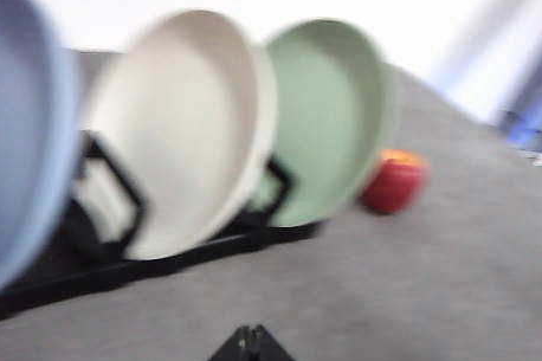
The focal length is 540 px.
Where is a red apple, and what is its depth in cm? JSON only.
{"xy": [398, 181], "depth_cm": 61.8}
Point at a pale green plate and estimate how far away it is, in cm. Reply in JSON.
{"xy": [334, 79], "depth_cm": 52.0}
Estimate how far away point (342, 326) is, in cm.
47.4
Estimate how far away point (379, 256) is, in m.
0.576
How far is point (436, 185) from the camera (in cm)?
75.2
